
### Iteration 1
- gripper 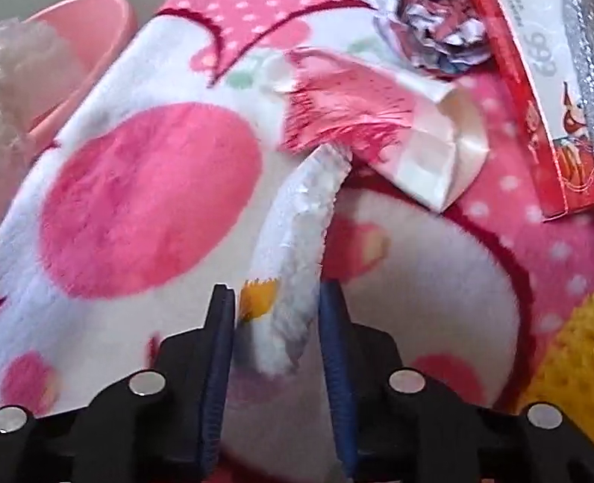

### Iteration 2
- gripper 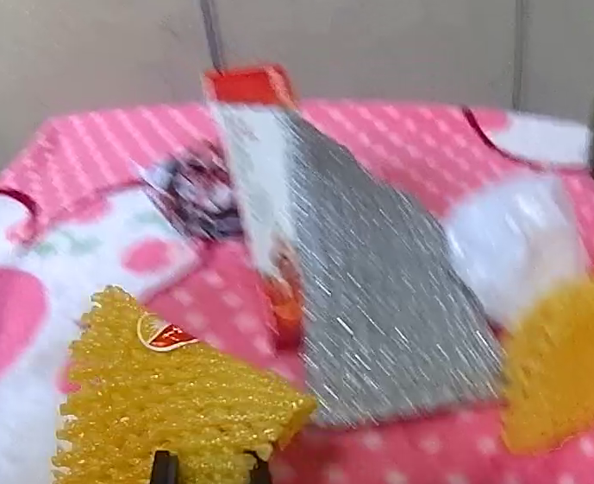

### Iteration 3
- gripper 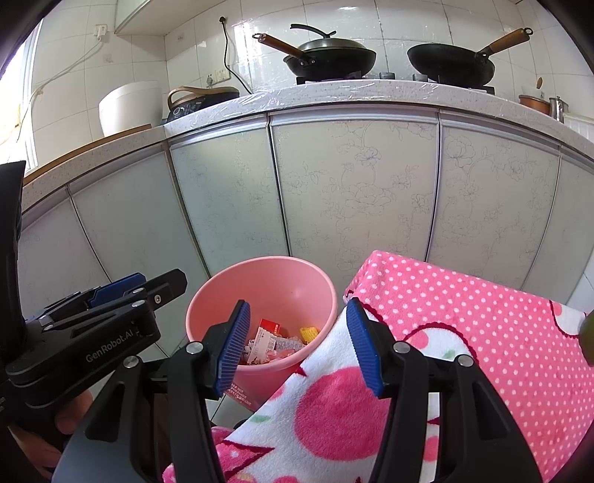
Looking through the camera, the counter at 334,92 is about 39.4cm away.
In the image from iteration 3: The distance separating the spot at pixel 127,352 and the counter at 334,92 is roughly 50.6cm.
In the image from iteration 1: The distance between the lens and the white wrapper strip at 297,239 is 13.1cm.
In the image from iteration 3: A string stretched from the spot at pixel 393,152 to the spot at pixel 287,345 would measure 45.2cm.
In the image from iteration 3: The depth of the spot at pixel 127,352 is 6.9cm.
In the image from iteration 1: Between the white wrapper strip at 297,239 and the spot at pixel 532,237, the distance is 8.4cm.
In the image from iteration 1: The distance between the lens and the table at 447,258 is 15.1cm.
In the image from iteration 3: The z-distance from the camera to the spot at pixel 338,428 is 15.9cm.
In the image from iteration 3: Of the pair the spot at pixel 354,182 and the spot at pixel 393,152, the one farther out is the spot at pixel 354,182.
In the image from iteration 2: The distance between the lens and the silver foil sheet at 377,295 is 19.8cm.
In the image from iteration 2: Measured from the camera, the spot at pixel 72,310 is 23.7cm away.
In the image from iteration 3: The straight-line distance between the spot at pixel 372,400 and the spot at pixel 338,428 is 4.5cm.
